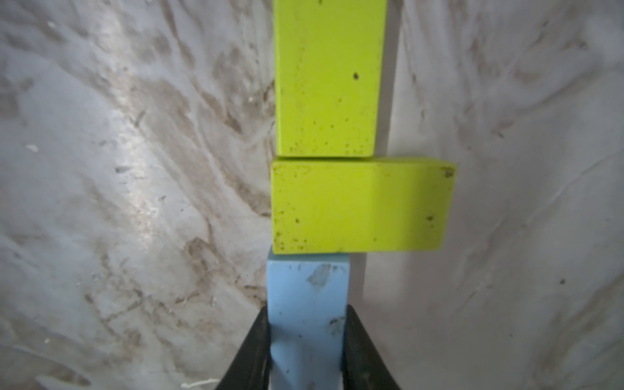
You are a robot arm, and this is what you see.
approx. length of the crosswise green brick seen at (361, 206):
5.9 centimeters
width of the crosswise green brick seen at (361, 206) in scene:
3.0 centimeters
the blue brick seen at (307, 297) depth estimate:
7.6 centimeters
